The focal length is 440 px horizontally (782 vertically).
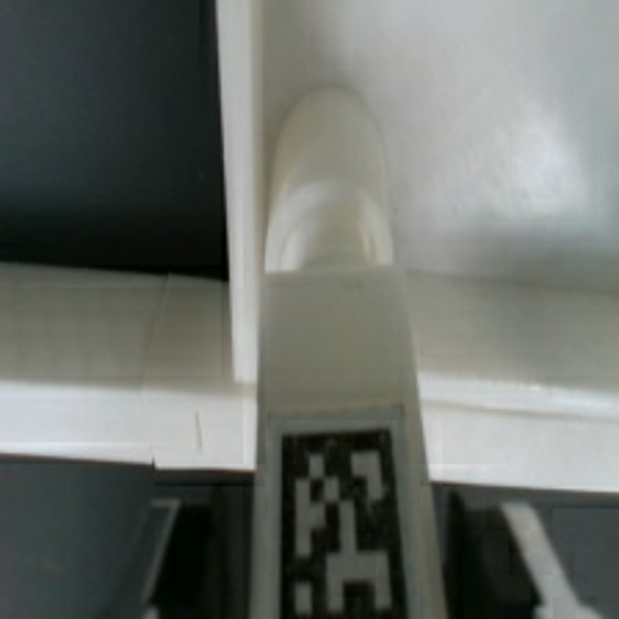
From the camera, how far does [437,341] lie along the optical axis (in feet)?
0.455

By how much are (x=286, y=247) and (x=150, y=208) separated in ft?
0.218

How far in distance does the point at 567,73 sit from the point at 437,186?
3.9 centimetres

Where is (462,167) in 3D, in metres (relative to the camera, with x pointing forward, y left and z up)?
(0.135, -0.046, 0.024)

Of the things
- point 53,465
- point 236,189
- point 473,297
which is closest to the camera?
point 236,189

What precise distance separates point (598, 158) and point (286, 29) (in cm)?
9.7

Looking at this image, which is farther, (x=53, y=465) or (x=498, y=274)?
(x=53, y=465)

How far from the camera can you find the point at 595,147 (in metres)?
0.132

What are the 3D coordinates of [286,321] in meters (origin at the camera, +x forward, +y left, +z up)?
(0.079, 0.005, -0.002)

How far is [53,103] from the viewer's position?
13.1 centimetres

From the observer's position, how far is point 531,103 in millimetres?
127

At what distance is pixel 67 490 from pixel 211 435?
0.109 meters

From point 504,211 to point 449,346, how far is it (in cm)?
3.1

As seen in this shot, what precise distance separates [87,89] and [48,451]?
0.067m

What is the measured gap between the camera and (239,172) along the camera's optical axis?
0.100 m

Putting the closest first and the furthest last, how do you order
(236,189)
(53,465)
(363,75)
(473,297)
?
(236,189), (363,75), (473,297), (53,465)

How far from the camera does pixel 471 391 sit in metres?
0.134

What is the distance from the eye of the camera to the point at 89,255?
15.2 centimetres

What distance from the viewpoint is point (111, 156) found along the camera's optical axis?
0.451 ft

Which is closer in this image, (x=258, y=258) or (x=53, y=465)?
(x=258, y=258)

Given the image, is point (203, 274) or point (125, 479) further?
point (125, 479)

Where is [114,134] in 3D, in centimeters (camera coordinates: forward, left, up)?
(13.4, 6.1, 2.9)

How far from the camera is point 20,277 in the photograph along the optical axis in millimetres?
151
